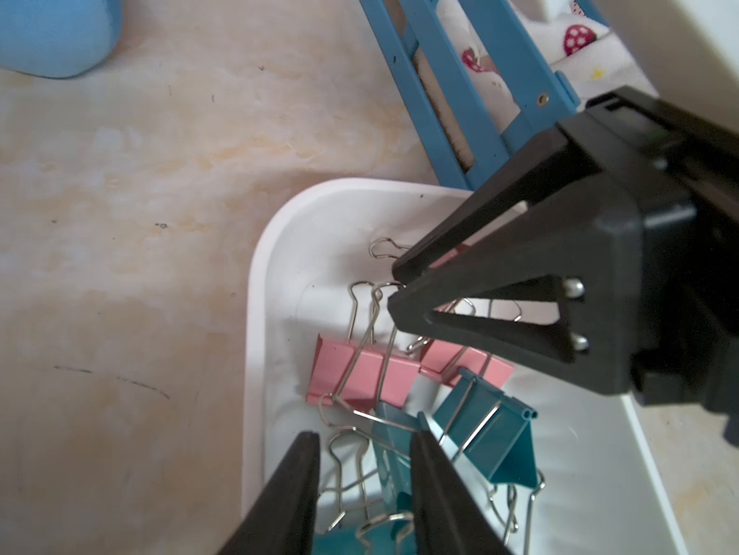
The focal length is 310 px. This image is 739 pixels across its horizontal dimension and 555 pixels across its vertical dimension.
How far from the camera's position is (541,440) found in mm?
184

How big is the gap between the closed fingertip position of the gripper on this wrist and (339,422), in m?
0.066

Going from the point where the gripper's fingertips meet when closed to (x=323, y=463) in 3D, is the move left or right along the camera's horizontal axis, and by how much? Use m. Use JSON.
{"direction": "left", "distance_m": 0.019}

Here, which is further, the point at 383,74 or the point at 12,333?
the point at 383,74

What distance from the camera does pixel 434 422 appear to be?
0.174 meters

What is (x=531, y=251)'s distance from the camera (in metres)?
0.088

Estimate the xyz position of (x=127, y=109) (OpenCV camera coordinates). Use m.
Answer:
(-0.146, -0.095, 0.180)

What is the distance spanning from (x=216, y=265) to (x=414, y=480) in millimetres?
137

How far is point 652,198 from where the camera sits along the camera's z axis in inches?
2.82

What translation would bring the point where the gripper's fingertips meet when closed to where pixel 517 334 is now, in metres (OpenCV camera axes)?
(0.057, -0.030, 0.019)

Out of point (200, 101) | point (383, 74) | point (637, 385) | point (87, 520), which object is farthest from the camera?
point (383, 74)

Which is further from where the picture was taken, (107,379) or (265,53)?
(265,53)

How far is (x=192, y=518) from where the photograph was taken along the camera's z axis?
0.127 metres

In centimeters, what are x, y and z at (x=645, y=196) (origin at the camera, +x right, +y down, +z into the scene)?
(6.3, -1.7, 7.3)

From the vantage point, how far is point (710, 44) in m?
0.074

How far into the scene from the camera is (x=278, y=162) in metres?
0.204

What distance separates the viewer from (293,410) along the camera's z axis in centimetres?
15.2

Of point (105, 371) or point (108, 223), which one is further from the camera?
point (108, 223)

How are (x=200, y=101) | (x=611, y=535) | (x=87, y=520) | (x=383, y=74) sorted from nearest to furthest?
(x=87, y=520)
(x=611, y=535)
(x=200, y=101)
(x=383, y=74)

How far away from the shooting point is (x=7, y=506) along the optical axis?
0.361 ft

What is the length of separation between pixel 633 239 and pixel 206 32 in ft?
0.937

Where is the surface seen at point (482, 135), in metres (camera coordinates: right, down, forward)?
(0.075, -0.088, 0.208)

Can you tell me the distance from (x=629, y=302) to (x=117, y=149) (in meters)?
0.239

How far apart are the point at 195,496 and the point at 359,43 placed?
1.082 ft

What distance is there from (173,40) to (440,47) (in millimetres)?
189

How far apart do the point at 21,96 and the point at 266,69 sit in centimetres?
14.3

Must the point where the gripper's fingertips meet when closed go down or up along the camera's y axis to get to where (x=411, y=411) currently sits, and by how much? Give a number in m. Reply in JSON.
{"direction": "down", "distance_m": 0.020}
